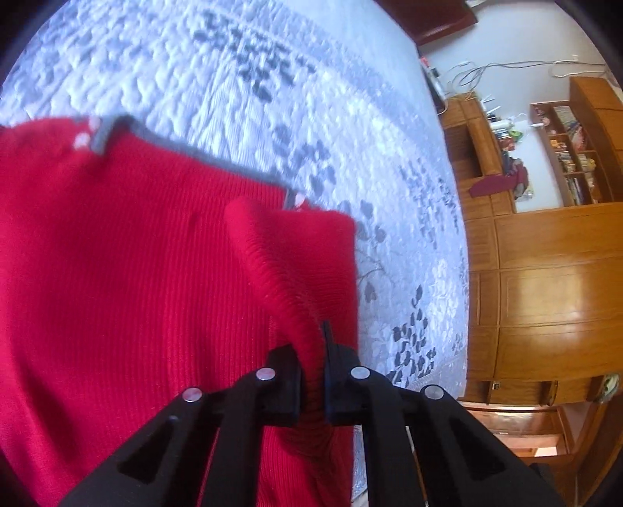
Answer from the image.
Ranking point column 241, row 132 and point column 217, row 177 by distance from the camera, which comes out farther? Answer in a sentence.
Point column 241, row 132 is farther.
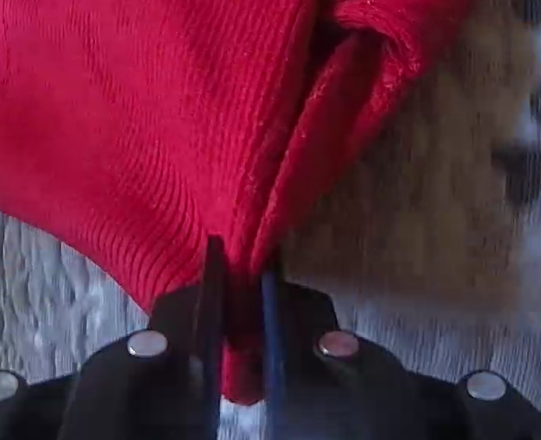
Ranking point column 460, row 275 and point column 303, row 363 by distance from the camera, which comes out farther? Answer in a sentence.
Point column 460, row 275 is farther.
